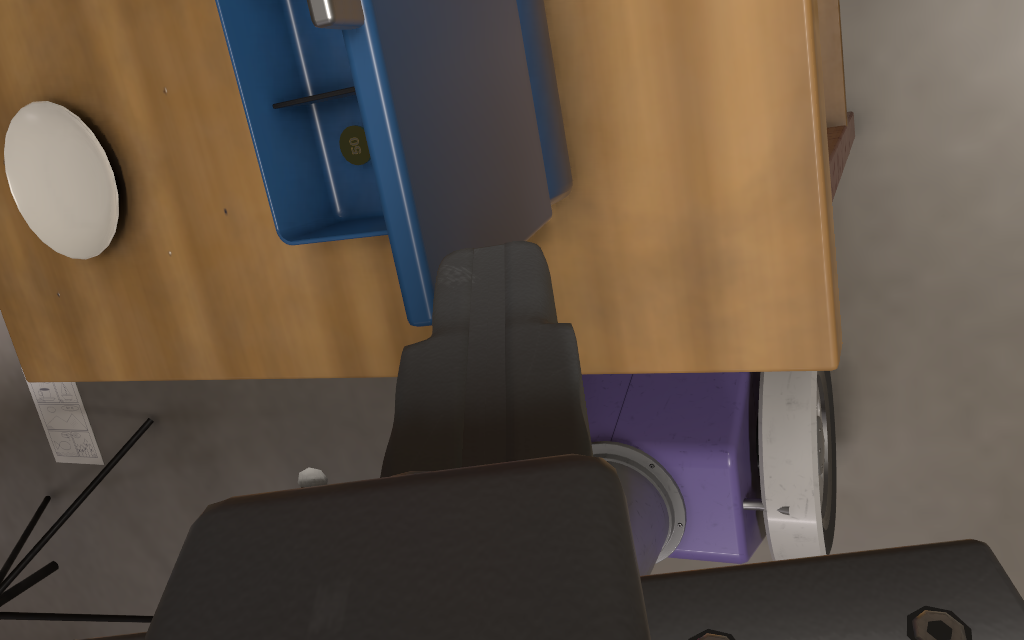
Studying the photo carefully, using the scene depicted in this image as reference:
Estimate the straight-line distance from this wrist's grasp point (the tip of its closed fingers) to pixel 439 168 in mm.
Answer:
101

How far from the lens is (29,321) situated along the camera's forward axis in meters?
0.70

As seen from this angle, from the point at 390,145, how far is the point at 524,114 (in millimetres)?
146

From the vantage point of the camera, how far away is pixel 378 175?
224 mm

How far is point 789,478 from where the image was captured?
1.02 meters

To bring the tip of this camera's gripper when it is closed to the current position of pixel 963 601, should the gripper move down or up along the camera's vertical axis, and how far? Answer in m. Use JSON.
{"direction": "down", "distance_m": 0.026}

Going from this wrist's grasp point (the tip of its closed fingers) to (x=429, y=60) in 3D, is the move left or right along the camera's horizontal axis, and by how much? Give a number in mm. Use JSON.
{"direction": "left", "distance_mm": 24}

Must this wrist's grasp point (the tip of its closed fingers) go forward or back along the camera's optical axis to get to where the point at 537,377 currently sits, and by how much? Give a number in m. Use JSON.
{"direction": "back", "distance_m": 0.045}

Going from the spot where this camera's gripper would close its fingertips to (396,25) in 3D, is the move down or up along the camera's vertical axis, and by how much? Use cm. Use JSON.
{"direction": "up", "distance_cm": 8.1}

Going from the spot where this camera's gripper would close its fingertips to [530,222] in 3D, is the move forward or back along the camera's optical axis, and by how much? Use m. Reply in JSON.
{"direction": "forward", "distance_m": 0.187}

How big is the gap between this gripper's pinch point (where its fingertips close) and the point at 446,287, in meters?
0.02

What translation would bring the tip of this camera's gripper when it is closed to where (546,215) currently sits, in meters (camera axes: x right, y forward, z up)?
(0.018, 0.216, 0.046)

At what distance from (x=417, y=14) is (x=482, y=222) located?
73 millimetres

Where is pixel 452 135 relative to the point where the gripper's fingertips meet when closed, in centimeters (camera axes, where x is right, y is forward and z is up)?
(-1.7, 10.3, 5.8)

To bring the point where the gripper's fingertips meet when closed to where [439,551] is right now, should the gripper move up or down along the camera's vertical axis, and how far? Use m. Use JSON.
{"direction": "down", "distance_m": 0.018}

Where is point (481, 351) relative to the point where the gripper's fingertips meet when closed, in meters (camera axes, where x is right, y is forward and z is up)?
(-0.003, -0.036, -0.008)

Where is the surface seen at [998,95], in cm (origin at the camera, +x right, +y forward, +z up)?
(66.6, 109.0, 30.8)

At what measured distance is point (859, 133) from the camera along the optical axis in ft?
3.86

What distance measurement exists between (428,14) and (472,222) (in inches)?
2.66

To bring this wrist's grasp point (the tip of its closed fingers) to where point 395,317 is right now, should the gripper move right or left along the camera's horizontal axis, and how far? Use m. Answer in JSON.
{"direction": "left", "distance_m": 0.076}
